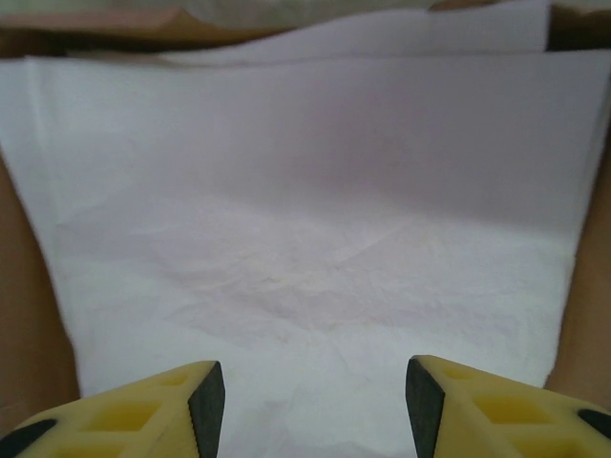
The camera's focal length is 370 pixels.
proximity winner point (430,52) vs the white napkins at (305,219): point (430,52)
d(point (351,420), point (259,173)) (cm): 11
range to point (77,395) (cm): 17
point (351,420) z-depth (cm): 15
